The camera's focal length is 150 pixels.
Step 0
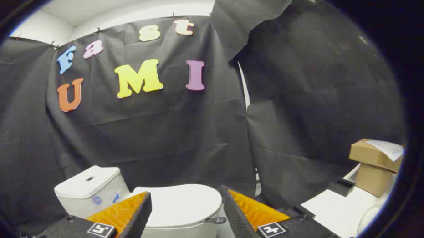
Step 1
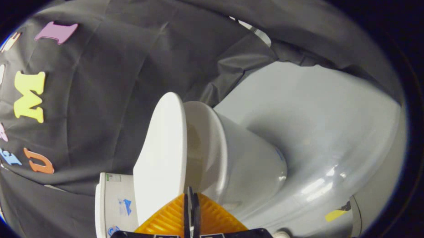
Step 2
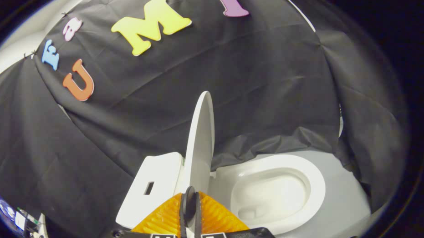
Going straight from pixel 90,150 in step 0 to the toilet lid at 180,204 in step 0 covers 110.0 centimetres.
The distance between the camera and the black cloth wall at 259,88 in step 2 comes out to 94.9 centimetres.
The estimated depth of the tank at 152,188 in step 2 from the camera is 37.8 centimetres.
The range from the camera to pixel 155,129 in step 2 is 106.8 centimetres.
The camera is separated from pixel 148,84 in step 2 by 87.8 centimetres.
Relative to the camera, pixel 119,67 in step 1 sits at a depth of 70.6 centimetres.
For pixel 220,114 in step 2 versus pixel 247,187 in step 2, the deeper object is pixel 220,114 in step 2.
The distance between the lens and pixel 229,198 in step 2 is 45.2 centimetres.
